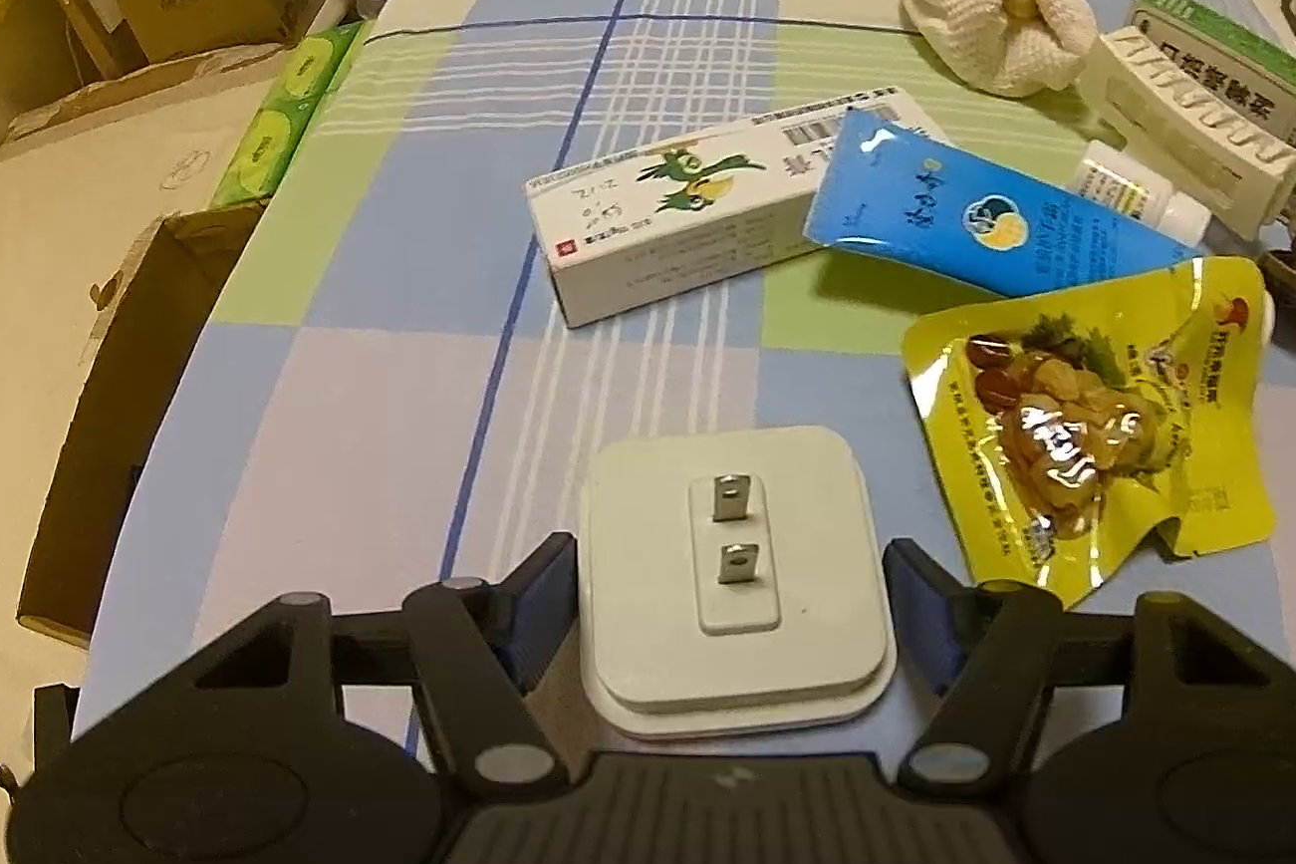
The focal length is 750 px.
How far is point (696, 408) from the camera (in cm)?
19.4
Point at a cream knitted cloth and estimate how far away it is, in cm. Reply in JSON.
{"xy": [994, 7], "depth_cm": 23.7}
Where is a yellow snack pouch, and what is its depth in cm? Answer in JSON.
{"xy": [1084, 426], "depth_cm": 16.5}
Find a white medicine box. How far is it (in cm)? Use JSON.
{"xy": [695, 216], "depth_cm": 19.6}
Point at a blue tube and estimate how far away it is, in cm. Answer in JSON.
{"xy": [974, 216], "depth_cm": 19.7}
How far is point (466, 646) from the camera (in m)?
0.082
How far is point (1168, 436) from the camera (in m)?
0.160
